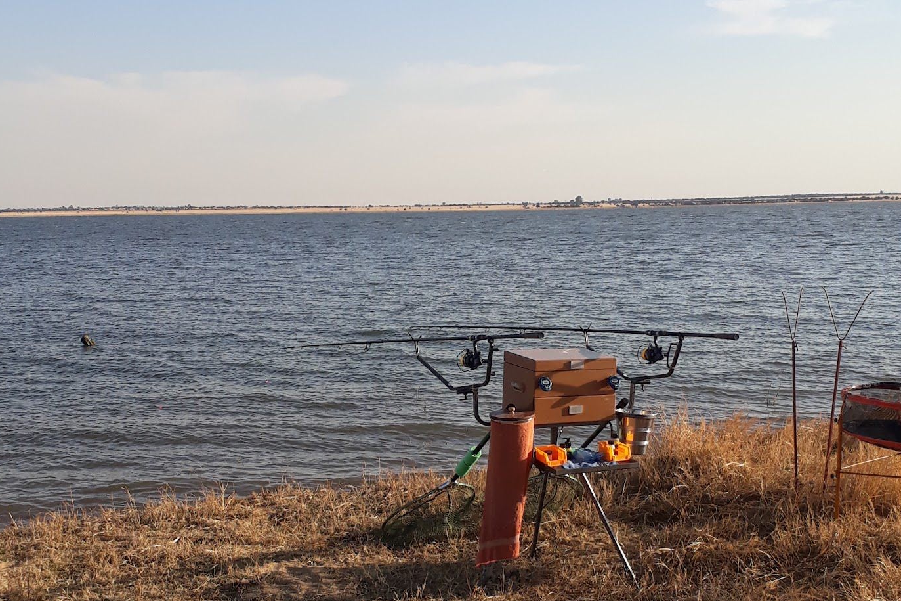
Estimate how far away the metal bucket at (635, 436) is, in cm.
620.7
